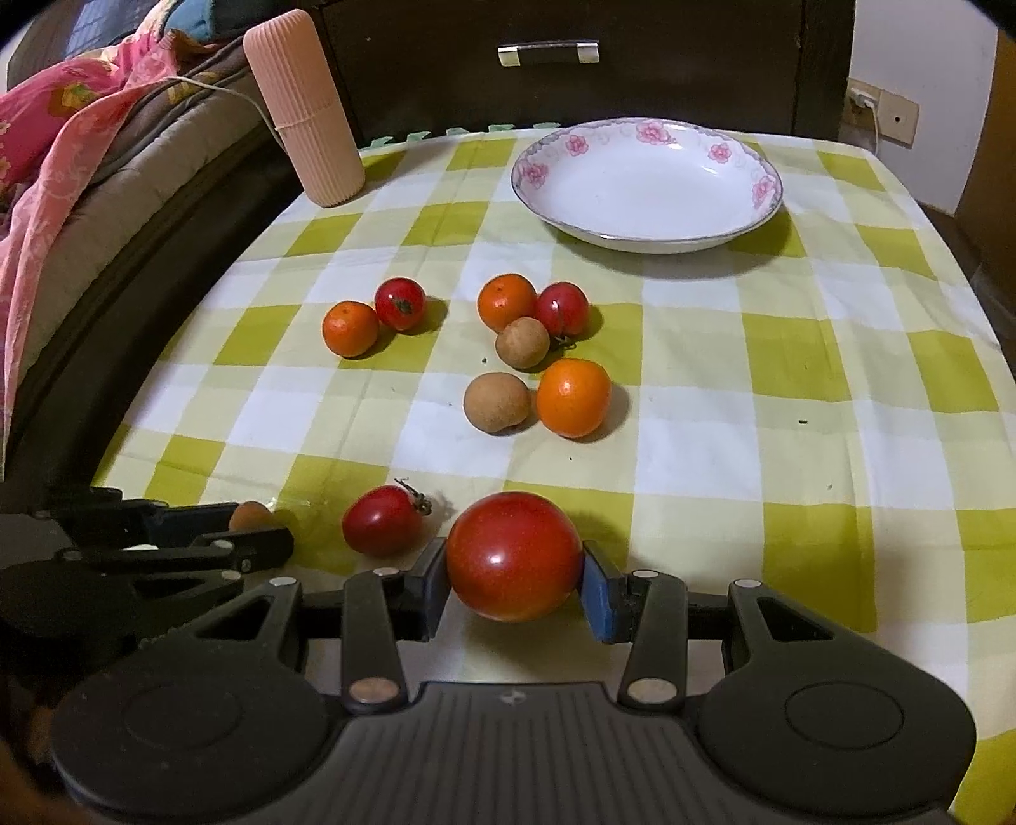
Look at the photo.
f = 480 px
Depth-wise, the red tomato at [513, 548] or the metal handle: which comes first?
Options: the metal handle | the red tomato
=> the red tomato
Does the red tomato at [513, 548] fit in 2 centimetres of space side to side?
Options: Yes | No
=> No
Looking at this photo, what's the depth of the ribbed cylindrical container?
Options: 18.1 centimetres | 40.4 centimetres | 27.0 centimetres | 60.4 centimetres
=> 27.0 centimetres
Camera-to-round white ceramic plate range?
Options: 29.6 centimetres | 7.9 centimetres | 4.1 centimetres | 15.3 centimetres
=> 29.6 centimetres
